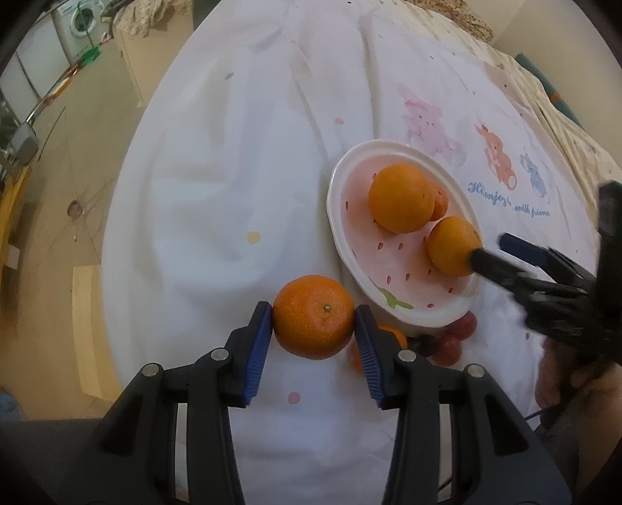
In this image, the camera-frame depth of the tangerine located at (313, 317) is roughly 10.6 centimetres.
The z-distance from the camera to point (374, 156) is 22.9 centimetres.
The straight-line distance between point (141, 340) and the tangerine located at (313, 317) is 13.7 centimetres.
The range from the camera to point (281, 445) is 13.2 centimetres.
